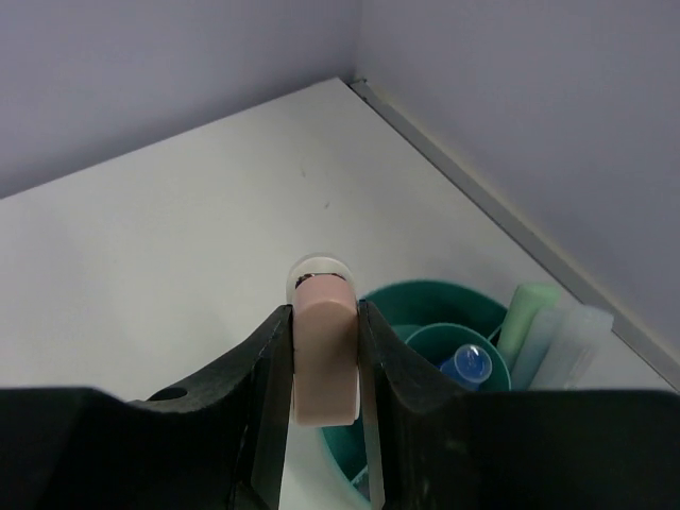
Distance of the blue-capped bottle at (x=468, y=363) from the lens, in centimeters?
19.0 centimeters
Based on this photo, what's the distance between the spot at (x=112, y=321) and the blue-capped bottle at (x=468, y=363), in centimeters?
29.8 centimeters
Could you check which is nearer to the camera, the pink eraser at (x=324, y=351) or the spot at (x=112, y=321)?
The pink eraser at (x=324, y=351)
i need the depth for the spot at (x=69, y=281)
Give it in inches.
14.5 inches
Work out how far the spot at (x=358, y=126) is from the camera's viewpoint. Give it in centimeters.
51.1 centimeters
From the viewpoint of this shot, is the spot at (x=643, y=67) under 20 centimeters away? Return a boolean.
False
